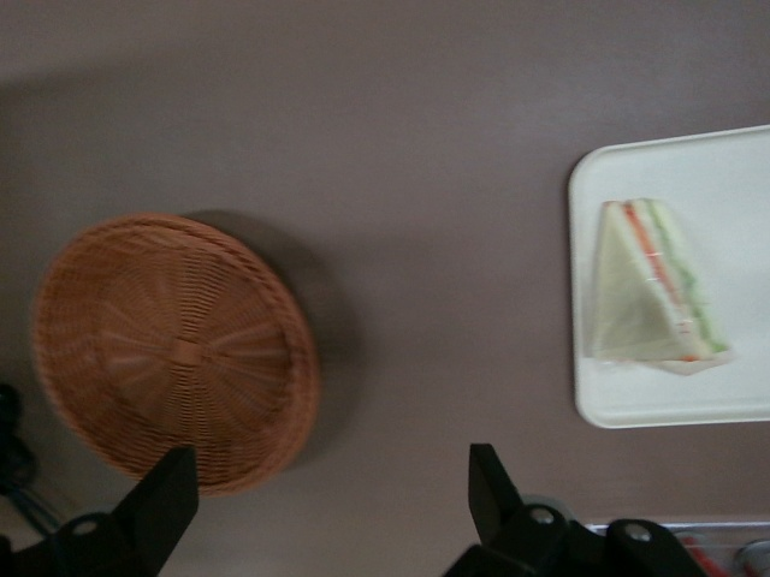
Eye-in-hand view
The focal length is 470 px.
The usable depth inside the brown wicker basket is 4.7 cm.
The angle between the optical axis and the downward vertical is 16 degrees.
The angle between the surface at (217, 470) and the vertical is 40 degrees.
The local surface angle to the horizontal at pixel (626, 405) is 1 degree.
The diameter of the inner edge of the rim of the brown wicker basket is 27.2 cm.
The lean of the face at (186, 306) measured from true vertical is 86 degrees.
